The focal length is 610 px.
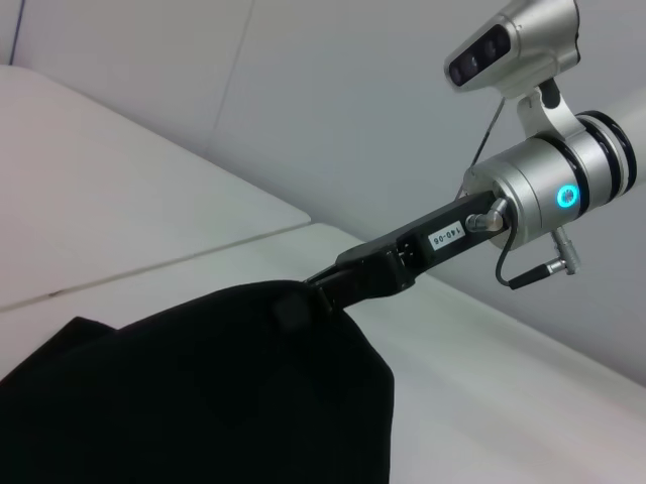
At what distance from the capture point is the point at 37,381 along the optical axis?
1.046ft

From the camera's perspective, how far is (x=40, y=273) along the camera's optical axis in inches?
18.04

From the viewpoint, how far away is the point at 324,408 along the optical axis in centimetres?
38.9

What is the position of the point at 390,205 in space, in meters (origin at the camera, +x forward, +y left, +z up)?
(0.825, -0.100, 0.054)

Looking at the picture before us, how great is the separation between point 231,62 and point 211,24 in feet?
0.195

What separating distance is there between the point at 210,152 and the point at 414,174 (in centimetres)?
30.7

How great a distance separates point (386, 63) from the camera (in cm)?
79.2

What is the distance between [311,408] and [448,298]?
0.406 metres

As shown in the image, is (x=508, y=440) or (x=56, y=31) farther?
(x=56, y=31)

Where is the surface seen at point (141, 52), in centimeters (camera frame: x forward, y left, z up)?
(92.1, 25.9, 28.7)

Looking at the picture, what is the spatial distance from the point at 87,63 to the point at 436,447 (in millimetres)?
801

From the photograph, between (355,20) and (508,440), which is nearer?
(508,440)

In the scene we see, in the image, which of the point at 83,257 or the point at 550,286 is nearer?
the point at 83,257

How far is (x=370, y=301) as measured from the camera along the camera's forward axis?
25.67 inches

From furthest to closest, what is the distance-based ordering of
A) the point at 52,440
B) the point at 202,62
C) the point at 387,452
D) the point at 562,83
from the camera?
the point at 202,62
the point at 562,83
the point at 387,452
the point at 52,440

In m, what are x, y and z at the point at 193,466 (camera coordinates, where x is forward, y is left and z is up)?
(0.312, 0.062, -0.111)

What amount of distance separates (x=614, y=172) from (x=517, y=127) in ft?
1.155

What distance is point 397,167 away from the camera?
0.812m

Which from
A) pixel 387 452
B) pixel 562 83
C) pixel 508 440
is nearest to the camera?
pixel 387 452

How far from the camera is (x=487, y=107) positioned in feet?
2.477

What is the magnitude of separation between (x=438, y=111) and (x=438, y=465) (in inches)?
18.92

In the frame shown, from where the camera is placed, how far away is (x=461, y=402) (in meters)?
0.524

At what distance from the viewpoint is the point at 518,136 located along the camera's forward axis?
74.8cm
